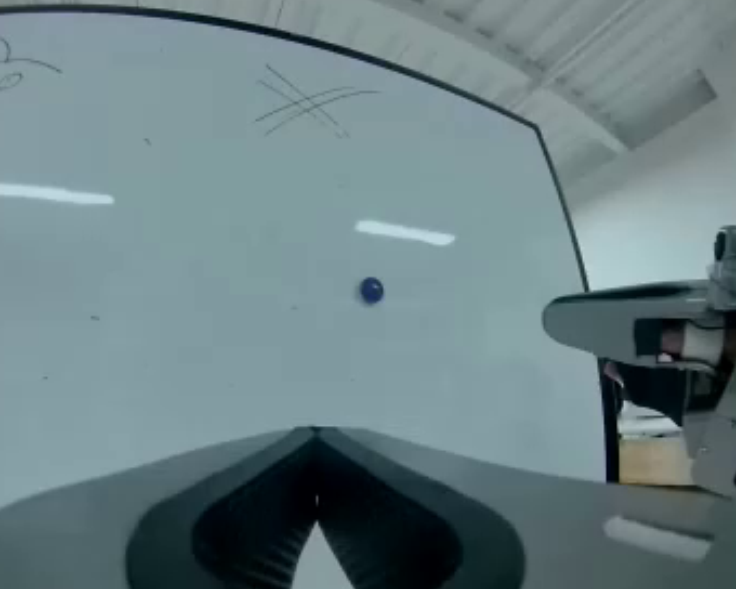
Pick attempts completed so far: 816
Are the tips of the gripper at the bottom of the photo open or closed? They are closed.
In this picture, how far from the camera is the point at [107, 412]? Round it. 23 centimeters.
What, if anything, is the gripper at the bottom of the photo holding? The gripper is not holding anything.
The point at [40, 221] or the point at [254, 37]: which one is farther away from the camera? The point at [254, 37].
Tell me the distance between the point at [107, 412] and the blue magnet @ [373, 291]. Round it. 30 centimeters.
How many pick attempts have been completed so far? A total of 816 pick attempts have been completed so far.
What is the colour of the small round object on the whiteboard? Dark blue
